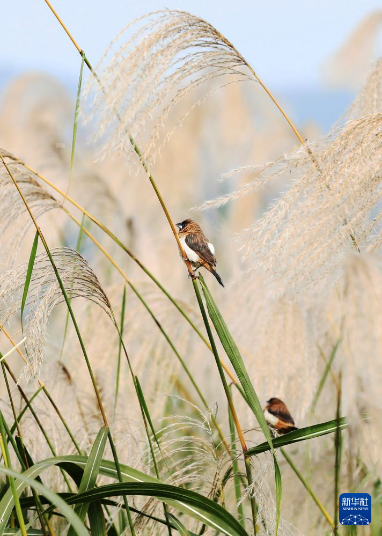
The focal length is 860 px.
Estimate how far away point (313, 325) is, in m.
1.554
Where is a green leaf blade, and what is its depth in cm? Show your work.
Location: (29, 272)
Edge pixels: (22, 321), (37, 231)
Size in the image = √((37 − 22)² + (321 − 231)²) = 91 px
Physical size ≈ 11.5 cm
Distance from the camera = focal length × physical size / size in the image = 860 × 11.5 / 91 = 108.7 cm
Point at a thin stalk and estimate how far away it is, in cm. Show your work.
Location: (67, 316)
Edge pixels: (60, 361), (83, 213)
Size in the image = √((83 − 60)² + (361 − 213)²) = 150 px
Physical size ≈ 23.9 cm
Distance from the camera = focal length × physical size / size in the image = 860 × 23.9 / 150 = 137.0 cm
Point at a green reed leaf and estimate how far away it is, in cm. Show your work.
Location: (119, 348)
Edge pixels: (114, 413), (125, 285)
Size in the image = √((125 − 114)² + (413 − 285)²) = 128 px
Physical size ≈ 19.6 cm
Distance from the camera = focal length × physical size / size in the image = 860 × 19.6 / 128 = 131.7 cm
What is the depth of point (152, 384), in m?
1.694
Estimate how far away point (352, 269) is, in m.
0.981
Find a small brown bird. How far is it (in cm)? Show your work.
Location: (197, 247)
Edge pixels: (182, 221), (221, 286)
Size in the image = √((221 − 182)² + (286 − 221)²) = 76 px
Physical size ≈ 11.8 cm
Distance from the camera = focal length × physical size / size in the image = 860 × 11.8 / 76 = 133.5 cm
